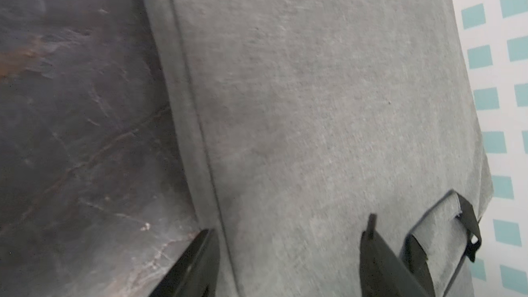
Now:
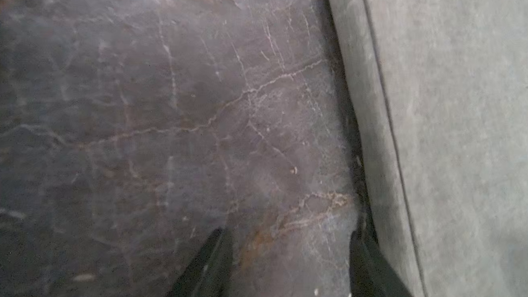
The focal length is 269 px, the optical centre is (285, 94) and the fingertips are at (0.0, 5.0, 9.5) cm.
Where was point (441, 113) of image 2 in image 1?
[281, 148]
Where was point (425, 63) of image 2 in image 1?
[264, 100]
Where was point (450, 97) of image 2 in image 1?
[292, 129]
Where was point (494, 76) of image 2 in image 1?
[348, 100]
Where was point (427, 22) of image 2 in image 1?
[268, 56]
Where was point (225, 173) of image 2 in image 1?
[54, 261]
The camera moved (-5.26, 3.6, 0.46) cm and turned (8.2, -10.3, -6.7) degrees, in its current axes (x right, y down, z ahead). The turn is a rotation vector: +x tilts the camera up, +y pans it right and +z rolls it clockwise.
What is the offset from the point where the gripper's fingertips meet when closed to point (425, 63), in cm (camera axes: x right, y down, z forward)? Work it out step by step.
In image 1: (264, 100)
Lens distortion: small
Without the rotation = (264, 100) rotated by (-8.2, 10.3, 6.7) degrees = (310, 139)
Shift in x = 310 - 425 = -115 px
Pixels from centre = 310 - 285 = 25 px
Depth = (focal length * move right - pixels from centre * move ahead) / shift = (269 * (-5.26) - 25 * 0.46) / (-115) = (-1414.94 - 11.5) / (-115) = -1426.44 / (-115) = 12.4 cm
Right of the camera = (x - centre x) * depth / focal length = (425 - 285) * 12.4 / 269 = 6.5 cm
Down from the camera = (y - centre y) * depth / focal length = (63 - 94) * 12.4 / 269 = -1.4 cm
From the fingertips = (right, down, depth) - fingertips = (6.5, -1.4, 12.4) - (0.0, 5.0, 9.5) = (6.5, -6.4, 2.9) cm
Between the fingers? no
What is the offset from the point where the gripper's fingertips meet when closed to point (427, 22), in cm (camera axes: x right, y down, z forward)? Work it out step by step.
In image 1: (268, 56)
Lens distortion: small
Without the rotation = (268, 56) rotated by (-8.2, 10.3, 6.7) degrees = (319, 96)
Shift in x = 319 - 427 = -108 px
Pixels from centre = 319 - 285 = 34 px
Depth = (focal length * move right - pixels from centre * move ahead) / shift = (269 * (-5.26) - 34 * 0.46) / (-108) = (-1414.94 - 15.64) / (-108) = -1430.58 / (-108) = 13.2 cm
Right of the camera ~ 7.0 cm
Down from the camera ~ -3.3 cm
From the fingertips = (right, down, depth) - fingertips = (7.0, -3.3, 13.2) - (0.0, 5.0, 9.5) = (7.0, -8.3, 3.7) cm
Between the fingers? no
